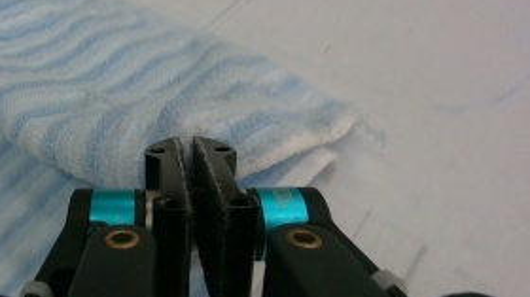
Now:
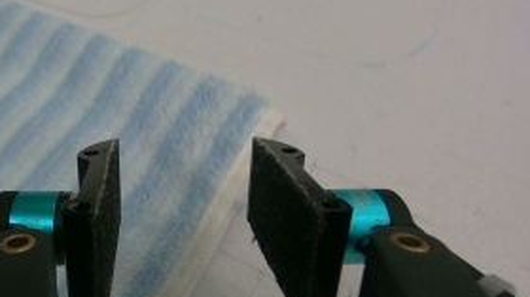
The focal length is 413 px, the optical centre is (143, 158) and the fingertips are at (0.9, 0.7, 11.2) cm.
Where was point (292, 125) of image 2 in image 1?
[347, 168]
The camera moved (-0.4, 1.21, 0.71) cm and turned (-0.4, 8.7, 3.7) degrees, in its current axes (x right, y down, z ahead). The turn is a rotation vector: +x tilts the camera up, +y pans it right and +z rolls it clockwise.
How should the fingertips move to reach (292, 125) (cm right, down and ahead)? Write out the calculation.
Match in image 1: (347, 168)
Lens distortion: small
Without the rotation = (347, 168) rotated by (0.4, -8.7, -3.7) degrees = (274, 154)
Disparity in y = 154 − 125 = 29 px
Pixels from centre = 154 − 158 = -4 px
Depth = (focal length × move down − pixels from centre × move ahead) / disparity = (413 × 1.21 − (-4) × 0.71) / 29 = (499.73 − (-2.84)) / 29 = 502.57 / 29 = 17.3 cm
Right of the camera = (x − centre x) × depth / focal length = (292 − 143) × 17.3 / 413 = 6.2 cm
Down from the camera = (y − centre y) × depth / focal length = (125 − 158) × 17.3 / 413 = -1.4 cm
From the fingertips = (right, down, depth) − fingertips = (6.2, -1.4, 17.3) − (0.9, 0.7, 11.2) = (5.3, -2.1, 6.1) cm
Between the fingers? no
